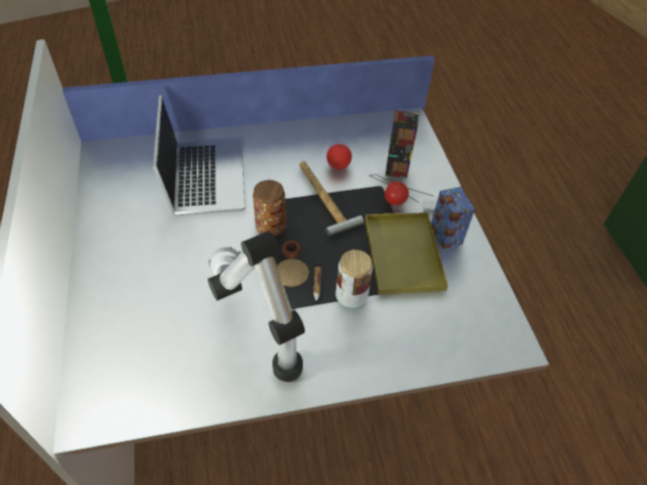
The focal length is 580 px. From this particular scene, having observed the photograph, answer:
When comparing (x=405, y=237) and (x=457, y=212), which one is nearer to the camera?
(x=457, y=212)

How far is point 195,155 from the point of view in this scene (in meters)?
1.829

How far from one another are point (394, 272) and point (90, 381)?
0.809 meters

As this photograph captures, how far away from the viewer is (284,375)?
1337 mm

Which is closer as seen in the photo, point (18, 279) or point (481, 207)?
point (18, 279)

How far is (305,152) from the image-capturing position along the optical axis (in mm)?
1876

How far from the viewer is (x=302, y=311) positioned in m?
1.488

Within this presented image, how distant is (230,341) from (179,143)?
0.749 m

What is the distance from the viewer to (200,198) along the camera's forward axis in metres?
1.710

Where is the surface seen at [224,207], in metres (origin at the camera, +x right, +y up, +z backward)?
(-0.289, 0.102, -1.692)

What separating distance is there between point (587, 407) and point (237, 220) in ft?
5.033

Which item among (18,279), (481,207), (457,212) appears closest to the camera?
(18,279)

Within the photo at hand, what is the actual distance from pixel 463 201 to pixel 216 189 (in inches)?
28.51

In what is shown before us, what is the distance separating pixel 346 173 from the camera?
1.820m

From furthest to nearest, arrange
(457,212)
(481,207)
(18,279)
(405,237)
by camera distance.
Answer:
(481,207) → (405,237) → (457,212) → (18,279)

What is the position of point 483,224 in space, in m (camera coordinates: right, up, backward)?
(0.773, 0.085, -2.782)

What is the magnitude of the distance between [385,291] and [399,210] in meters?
0.312

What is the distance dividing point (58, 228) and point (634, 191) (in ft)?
7.677

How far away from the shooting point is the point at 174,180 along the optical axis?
172.7 centimetres

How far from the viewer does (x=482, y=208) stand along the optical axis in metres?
2.850

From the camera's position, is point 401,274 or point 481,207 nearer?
point 401,274

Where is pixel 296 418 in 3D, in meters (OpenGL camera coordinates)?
(-0.099, -0.653, -2.134)

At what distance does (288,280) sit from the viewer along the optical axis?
1.541 meters
